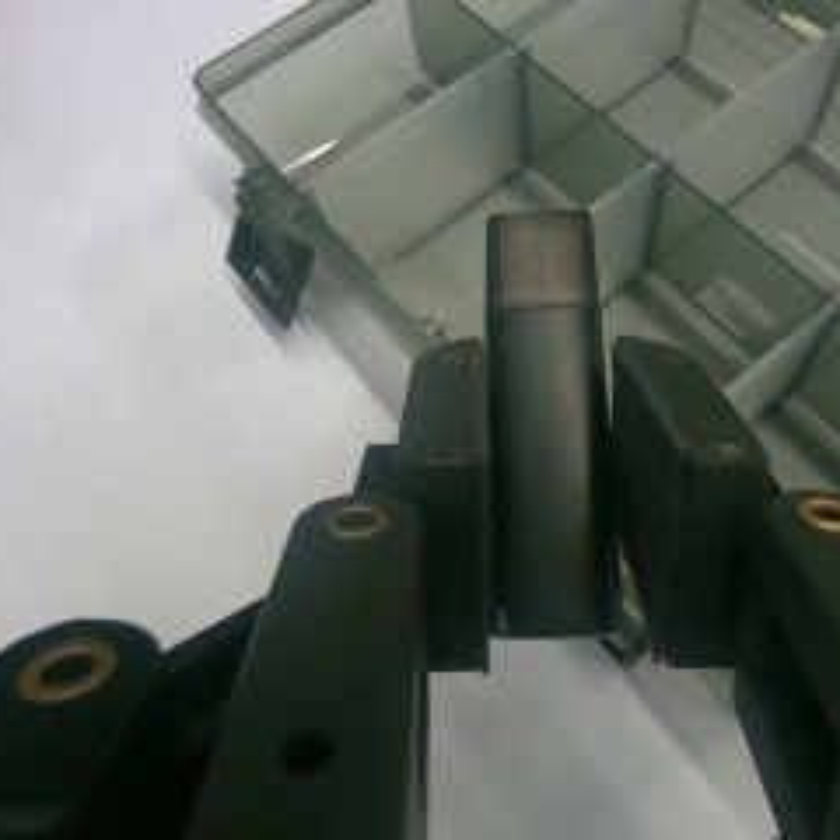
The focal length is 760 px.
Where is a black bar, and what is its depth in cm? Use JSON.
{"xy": [544, 397], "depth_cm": 9.8}
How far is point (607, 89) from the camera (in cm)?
21.5
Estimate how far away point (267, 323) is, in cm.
20.3
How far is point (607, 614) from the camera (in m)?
0.092
